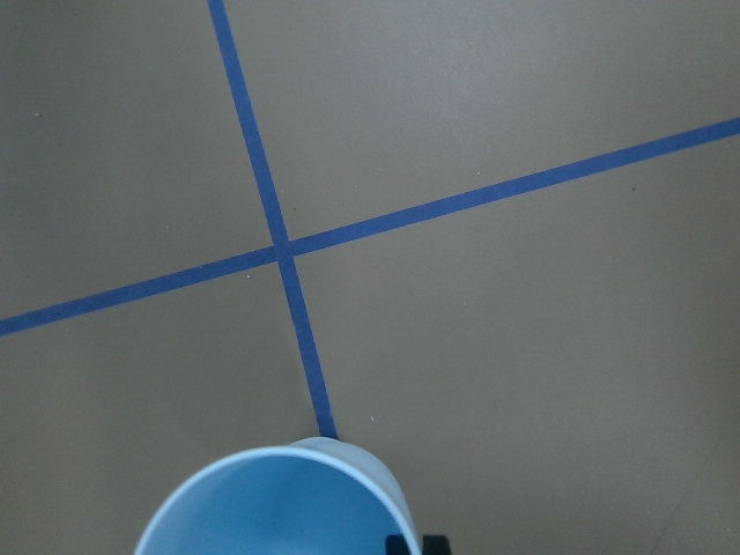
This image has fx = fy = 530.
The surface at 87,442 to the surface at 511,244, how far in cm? Best guess: 28.5 cm.
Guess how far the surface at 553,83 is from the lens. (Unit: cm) Maybe 33.4 cm.
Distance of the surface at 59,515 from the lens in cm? Looks like 31.9 cm.
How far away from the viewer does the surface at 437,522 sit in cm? Its depth is about 31.2 cm.
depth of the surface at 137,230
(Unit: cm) Maybe 33.5 cm.
